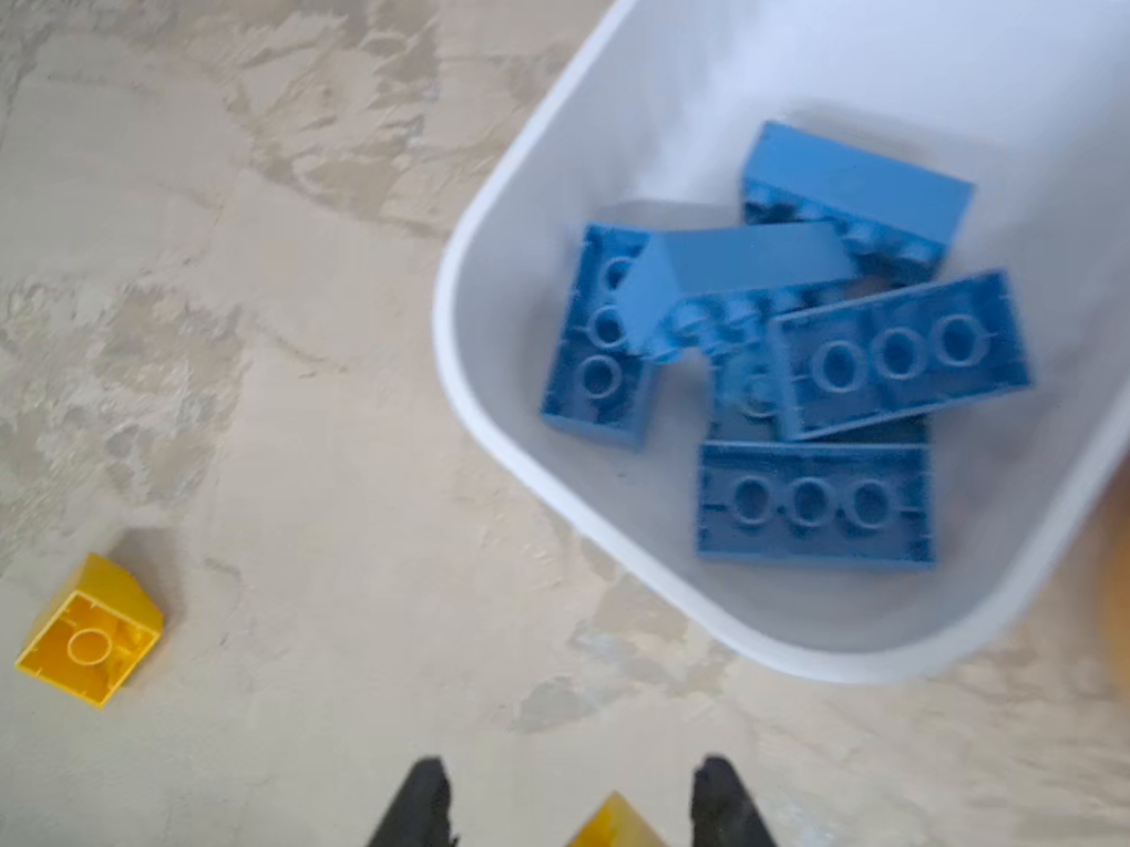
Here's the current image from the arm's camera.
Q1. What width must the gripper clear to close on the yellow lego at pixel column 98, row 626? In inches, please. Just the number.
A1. 1.3

